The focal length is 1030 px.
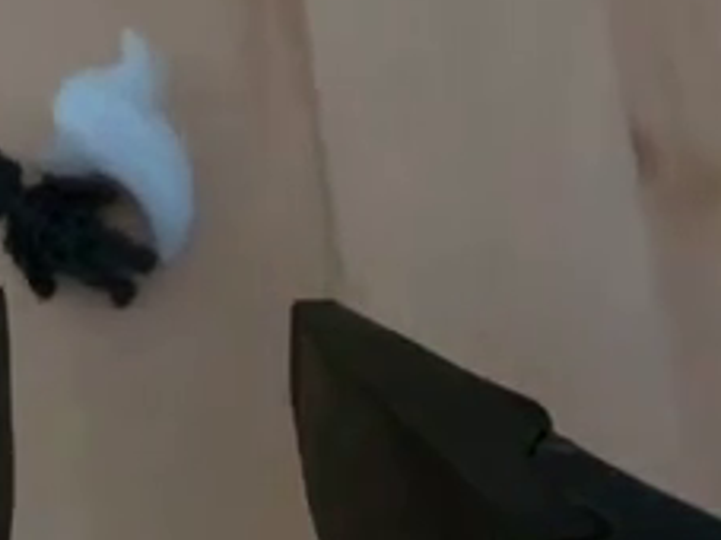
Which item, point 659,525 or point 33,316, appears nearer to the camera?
point 659,525

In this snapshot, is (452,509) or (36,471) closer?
(452,509)

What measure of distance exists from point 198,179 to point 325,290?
2.6cm

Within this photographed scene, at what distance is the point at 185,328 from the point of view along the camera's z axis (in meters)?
0.161

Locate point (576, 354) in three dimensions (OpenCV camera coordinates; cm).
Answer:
(3.1, 1.2, 16.9)

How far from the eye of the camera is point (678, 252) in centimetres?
17.2

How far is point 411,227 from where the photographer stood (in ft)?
0.545

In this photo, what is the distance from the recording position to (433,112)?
0.548 ft

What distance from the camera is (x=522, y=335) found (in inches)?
6.61

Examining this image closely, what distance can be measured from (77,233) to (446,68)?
0.208ft

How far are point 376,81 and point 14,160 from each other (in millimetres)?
59

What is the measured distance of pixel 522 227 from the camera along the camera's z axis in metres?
0.168

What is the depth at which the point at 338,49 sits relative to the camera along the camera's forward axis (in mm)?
165

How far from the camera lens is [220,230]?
162 millimetres

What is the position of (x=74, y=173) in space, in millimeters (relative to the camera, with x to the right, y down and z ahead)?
(-45, -15, 157)

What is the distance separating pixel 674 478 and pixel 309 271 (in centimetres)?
6.1

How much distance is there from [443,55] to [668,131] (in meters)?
0.036

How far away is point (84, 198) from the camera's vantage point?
0.155 m

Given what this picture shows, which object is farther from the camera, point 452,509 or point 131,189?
point 131,189

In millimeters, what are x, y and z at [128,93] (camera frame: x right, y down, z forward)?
(-36, -28, 158)
